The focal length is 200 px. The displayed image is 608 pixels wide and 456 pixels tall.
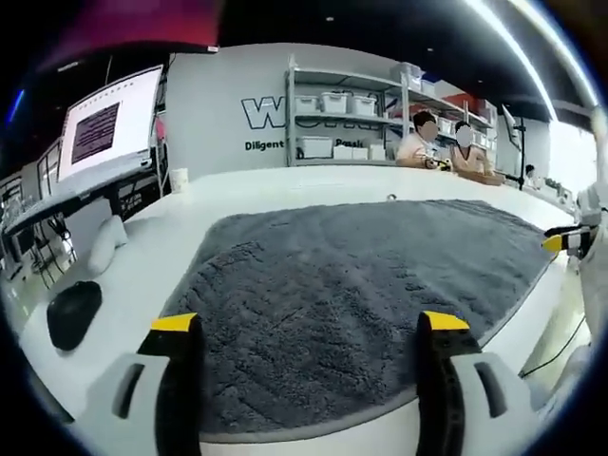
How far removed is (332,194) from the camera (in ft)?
1.58

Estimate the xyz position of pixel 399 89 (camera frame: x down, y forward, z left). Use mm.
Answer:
(-2001, 2184, -1332)

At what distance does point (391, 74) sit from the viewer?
2.29m

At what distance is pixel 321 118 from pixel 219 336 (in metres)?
2.98

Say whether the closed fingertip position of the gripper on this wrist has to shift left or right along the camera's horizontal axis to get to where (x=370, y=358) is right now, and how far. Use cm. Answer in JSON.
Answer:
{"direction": "right", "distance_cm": 4.0}

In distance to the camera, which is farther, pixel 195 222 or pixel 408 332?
pixel 195 222

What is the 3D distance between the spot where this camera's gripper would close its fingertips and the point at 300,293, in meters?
0.04

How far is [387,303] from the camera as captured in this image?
0.472 feet

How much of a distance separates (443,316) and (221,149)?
2.88 m

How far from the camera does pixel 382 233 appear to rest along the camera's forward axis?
0.877ft

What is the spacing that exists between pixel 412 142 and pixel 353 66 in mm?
1900

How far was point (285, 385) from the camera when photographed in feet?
0.28

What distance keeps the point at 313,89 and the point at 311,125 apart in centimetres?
55.9

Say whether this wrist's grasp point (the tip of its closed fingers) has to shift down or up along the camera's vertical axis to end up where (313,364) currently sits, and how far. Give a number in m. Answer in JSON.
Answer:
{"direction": "down", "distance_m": 0.030}

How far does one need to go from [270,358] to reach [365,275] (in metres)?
0.12

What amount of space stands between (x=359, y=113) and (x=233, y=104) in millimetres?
1676

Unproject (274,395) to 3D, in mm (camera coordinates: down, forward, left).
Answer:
(89, 77, 18)

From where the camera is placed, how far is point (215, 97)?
2.10 metres

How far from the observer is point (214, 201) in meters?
0.46

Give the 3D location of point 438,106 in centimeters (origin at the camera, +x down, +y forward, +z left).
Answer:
(-215.6, 253.2, -233.5)

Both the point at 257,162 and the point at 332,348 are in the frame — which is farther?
the point at 257,162

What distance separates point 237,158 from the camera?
8.342 feet

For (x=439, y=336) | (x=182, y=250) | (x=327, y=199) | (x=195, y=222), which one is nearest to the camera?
(x=439, y=336)

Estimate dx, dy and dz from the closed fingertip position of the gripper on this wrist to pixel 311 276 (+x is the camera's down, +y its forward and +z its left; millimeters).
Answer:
(-5, 58, -6)

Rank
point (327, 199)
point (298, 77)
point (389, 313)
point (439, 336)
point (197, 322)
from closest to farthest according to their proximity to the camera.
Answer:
point (439, 336), point (197, 322), point (389, 313), point (327, 199), point (298, 77)

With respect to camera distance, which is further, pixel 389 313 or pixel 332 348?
pixel 389 313

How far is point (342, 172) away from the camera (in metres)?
0.86
